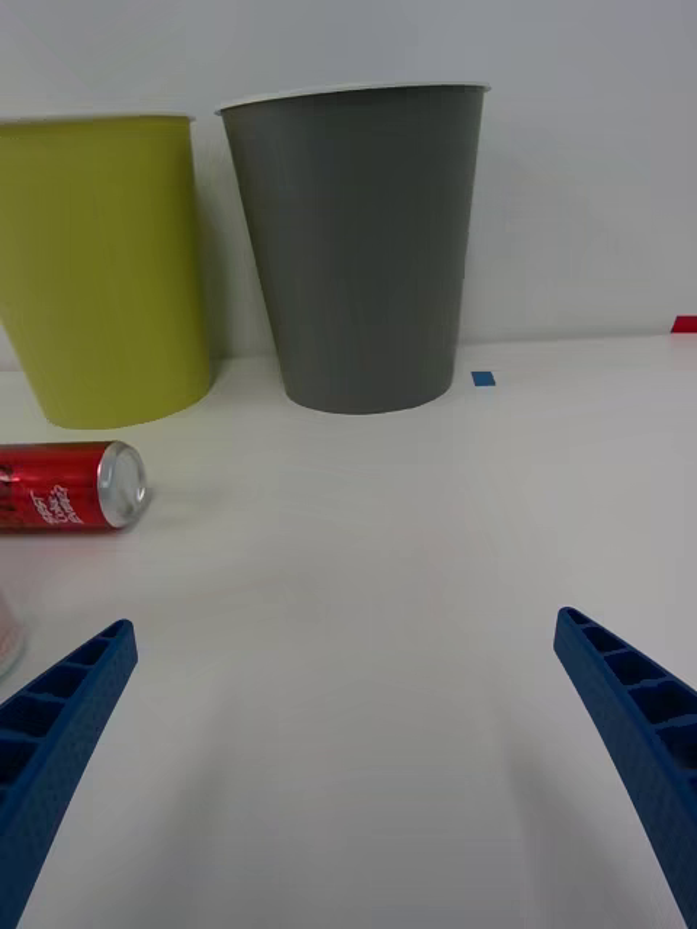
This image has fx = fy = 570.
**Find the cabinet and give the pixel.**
no cabinet in this image

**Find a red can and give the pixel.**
71,486

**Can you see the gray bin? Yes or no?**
yes

